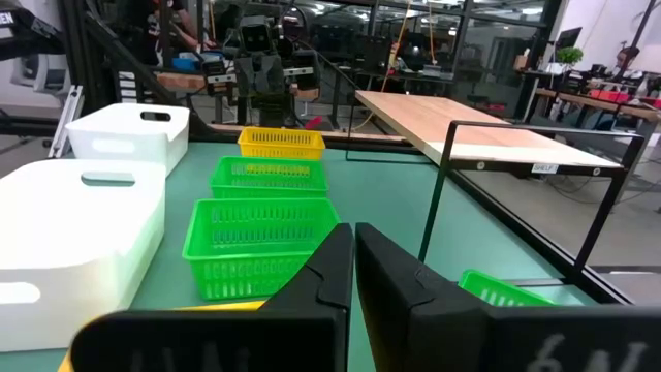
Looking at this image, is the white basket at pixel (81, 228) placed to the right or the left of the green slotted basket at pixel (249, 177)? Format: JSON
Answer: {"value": "left"}
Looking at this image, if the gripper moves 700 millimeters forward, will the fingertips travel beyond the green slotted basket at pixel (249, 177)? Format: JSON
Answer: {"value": true}
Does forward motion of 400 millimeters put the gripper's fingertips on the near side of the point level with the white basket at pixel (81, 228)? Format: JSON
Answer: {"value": false}
